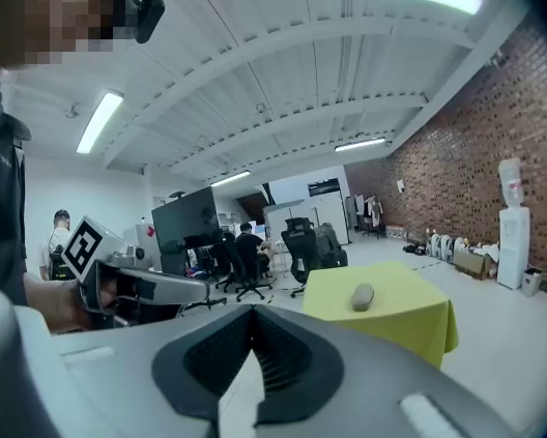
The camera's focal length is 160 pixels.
### distance from camera to the spot at pixel [355, 139]? (in m) Tell me briefly.
Around 3.72 m.

### Say whether the spot at pixel [289, 181] sits closer to the lens than the spot at pixel [312, 276] does. True or false?
false

### Camera distance of the spot at pixel [380, 212]? (in m) Tell me briefly.
Approximately 5.07 m.

### Q: distance between the spot at pixel [355, 139] and the spot at pixel [283, 173]? (in m) Tell me briefly.
Straight line: 2.20 m.

### Out of the spot at pixel [317, 312] and the spot at pixel [283, 173], which one is the farther away? Answer in a sentence.
The spot at pixel [283, 173] is the farther one.

